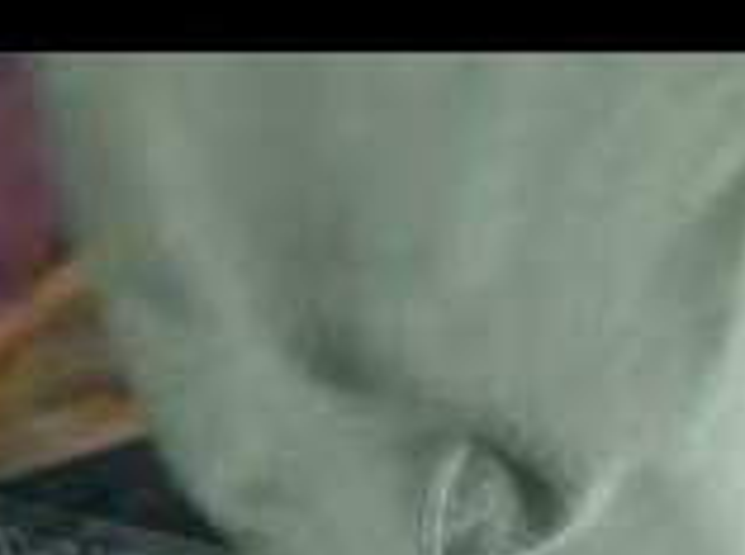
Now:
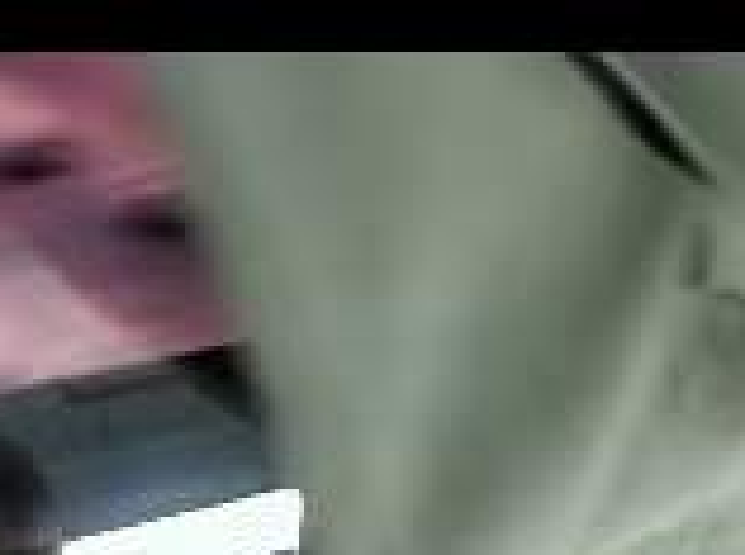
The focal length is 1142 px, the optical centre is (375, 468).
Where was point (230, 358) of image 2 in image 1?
moved
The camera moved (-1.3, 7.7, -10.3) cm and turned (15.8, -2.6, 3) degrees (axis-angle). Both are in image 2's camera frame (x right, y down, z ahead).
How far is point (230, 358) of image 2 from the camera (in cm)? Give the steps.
Same point in image 1: it moved, so can't triangulate
Estimated depth ≈ 23.7 cm
